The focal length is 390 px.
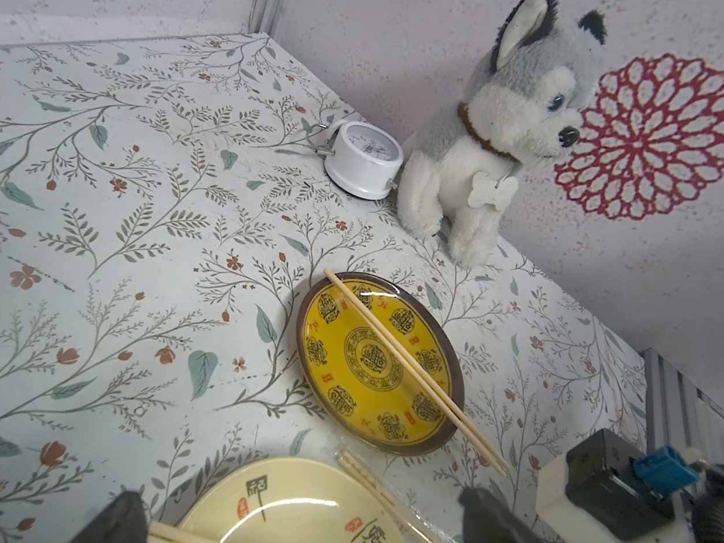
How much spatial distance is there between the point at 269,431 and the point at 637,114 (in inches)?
20.41

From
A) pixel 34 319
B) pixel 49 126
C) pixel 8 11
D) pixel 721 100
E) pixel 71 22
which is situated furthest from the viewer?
pixel 721 100

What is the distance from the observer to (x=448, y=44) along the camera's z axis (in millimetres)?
549

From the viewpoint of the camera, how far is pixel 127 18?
456mm

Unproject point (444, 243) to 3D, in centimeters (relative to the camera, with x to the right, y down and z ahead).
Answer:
(9.6, -3.1, 48.9)

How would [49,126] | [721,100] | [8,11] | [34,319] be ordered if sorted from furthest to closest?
1. [721,100]
2. [8,11]
3. [49,126]
4. [34,319]

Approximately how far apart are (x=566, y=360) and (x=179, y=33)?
2.086 feet

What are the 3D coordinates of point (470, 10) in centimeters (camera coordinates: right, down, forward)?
(13.2, -30.7, 52.3)

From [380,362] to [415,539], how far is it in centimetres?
12.0

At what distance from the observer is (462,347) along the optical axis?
1.280 feet

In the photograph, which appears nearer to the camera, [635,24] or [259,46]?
[635,24]

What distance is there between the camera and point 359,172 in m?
0.438

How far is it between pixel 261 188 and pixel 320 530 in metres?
0.290

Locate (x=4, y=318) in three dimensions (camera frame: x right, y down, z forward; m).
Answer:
(-0.212, 0.026, 0.204)

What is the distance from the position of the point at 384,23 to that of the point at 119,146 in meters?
0.415

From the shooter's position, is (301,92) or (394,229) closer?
(394,229)

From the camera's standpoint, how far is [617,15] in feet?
1.523

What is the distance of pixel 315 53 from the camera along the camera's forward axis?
0.642 m

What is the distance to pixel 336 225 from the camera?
1.348ft

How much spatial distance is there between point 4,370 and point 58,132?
0.690ft

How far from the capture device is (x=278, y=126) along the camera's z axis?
0.476 m

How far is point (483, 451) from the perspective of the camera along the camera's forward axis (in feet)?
0.973

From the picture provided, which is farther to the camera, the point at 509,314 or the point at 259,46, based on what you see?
the point at 259,46
